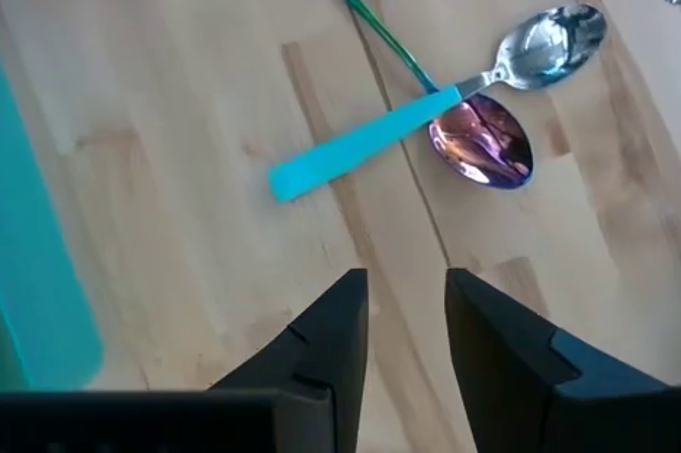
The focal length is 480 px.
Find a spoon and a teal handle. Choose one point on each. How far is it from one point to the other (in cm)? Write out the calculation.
Spoon: pixel (551, 44), depth ≈ 25.8 cm
Teal handle: pixel (321, 164), depth ≈ 25.6 cm
Offset in the image plane ≈ 14.1 cm
Depth offset = 25.8 - 25.6 = 0.2 cm
Straight-line distance = √(offset in the image plane² + depth offset²) = √(14.1² + 0.2²) = 14.1 cm
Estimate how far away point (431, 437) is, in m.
0.260
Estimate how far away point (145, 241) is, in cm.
25.5
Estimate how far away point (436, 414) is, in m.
0.260
